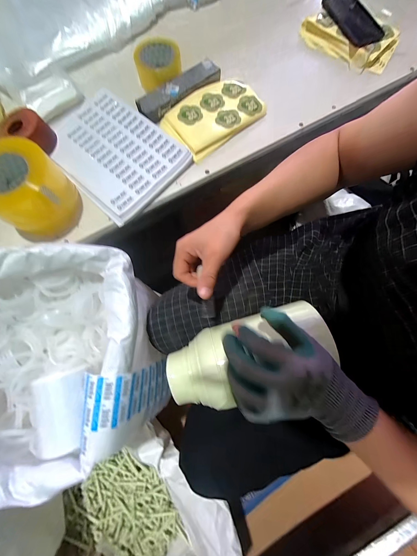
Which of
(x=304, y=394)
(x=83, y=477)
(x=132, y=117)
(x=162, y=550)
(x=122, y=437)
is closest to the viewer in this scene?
(x=304, y=394)

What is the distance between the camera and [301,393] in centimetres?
22.2

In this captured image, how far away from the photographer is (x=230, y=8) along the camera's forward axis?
0.62 meters

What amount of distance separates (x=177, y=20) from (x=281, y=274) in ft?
2.47

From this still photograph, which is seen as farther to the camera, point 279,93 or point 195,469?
point 279,93

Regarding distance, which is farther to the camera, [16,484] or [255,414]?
[16,484]

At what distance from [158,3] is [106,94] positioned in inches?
13.15

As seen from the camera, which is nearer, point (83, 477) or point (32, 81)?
point (83, 477)

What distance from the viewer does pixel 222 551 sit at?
1.592 feet

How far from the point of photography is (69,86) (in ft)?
1.57

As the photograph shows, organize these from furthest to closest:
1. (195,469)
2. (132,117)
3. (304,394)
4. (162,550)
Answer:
(162,550), (132,117), (195,469), (304,394)

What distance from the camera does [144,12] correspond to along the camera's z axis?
0.57 metres

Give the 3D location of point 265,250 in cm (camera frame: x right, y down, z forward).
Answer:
(12.2, -5.9, 45.8)

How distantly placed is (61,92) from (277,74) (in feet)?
1.63

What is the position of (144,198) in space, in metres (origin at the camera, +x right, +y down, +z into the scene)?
(-0.127, -0.159, 0.427)

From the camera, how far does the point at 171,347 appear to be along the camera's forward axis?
16.05 inches

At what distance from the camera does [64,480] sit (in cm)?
29.0

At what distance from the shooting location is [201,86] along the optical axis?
0.49m

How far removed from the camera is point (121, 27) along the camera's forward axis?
53.5 cm

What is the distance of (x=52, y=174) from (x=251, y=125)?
0.42m

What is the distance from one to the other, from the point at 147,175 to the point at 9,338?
0.41 meters

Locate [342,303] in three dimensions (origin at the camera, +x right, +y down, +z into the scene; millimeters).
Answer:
(212, 41, 339)

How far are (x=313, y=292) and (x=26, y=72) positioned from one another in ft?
2.66
